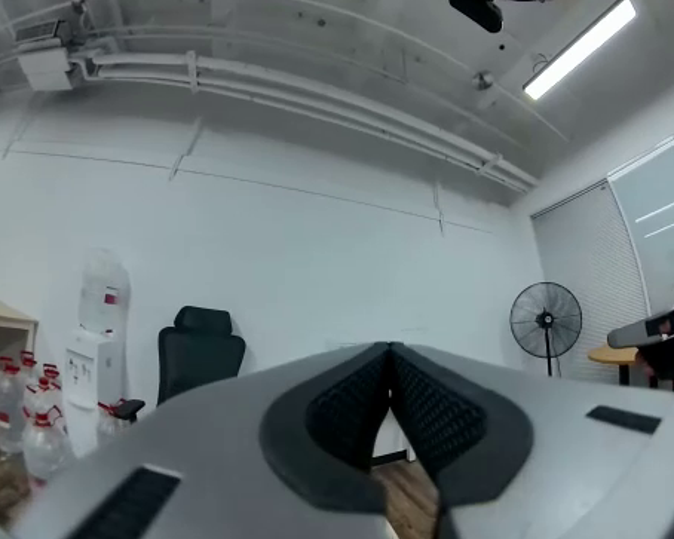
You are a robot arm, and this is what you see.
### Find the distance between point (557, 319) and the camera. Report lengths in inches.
64.0

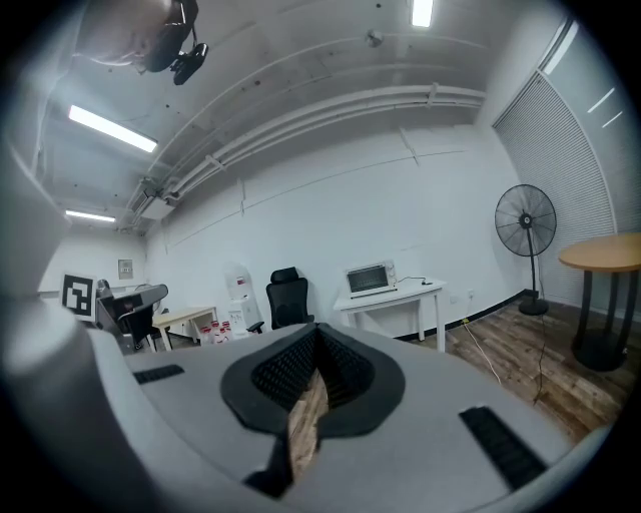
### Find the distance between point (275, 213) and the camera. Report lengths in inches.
77.4

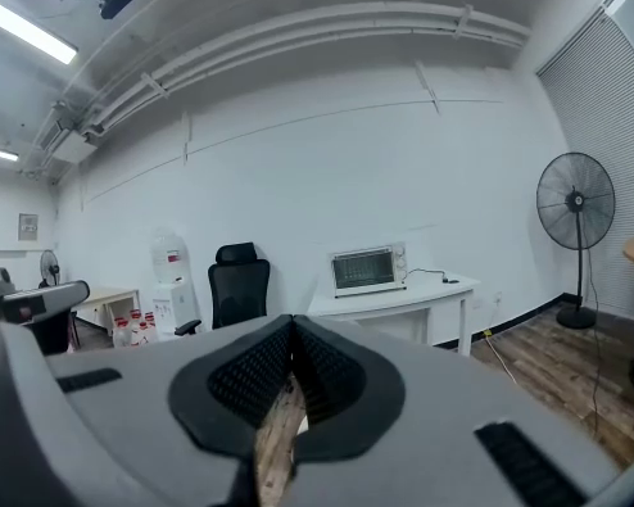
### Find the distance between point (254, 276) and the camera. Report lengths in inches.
58.0

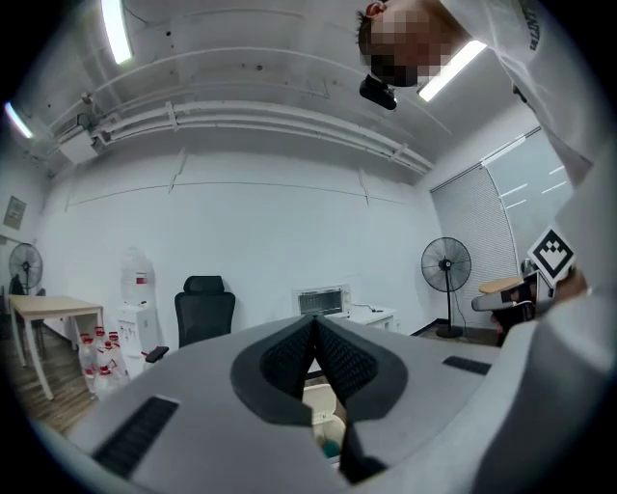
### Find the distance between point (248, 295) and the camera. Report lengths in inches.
49.3

